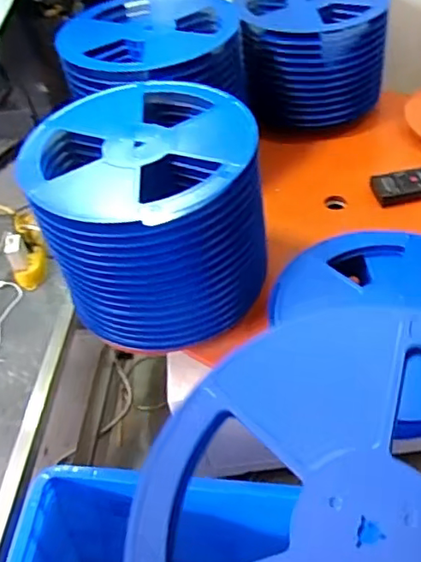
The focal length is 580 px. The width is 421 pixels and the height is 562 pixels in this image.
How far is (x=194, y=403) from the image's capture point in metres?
0.436

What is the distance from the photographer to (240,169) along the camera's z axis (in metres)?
0.746

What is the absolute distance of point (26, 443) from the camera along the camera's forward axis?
93.0 cm

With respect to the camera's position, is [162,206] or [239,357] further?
[162,206]

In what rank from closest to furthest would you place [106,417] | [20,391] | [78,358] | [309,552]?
[309,552]
[20,391]
[106,417]
[78,358]

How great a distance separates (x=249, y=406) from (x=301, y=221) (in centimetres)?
75.3

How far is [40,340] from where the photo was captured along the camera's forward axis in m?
1.059

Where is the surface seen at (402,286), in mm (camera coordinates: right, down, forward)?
(277, 8, 819)

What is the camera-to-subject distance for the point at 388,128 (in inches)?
48.43

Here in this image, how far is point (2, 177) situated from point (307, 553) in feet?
7.316

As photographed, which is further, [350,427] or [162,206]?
[162,206]

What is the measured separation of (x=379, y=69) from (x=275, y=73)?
0.717 ft

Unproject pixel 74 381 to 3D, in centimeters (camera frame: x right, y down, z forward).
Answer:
(-35.2, 26.3, 153.3)

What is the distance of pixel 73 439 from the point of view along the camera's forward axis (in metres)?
1.430

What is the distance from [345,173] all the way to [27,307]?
66.5cm

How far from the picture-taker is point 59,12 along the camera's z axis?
1955mm

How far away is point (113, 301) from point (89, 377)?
2.484 ft

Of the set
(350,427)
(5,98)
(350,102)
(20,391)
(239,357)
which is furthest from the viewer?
(5,98)

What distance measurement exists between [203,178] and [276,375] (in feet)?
1.391

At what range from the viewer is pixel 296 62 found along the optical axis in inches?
46.55

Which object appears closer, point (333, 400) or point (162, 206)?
point (333, 400)

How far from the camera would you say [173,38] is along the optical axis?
3.469ft

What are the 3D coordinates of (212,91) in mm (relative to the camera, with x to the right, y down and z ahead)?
(4, -280, 876)
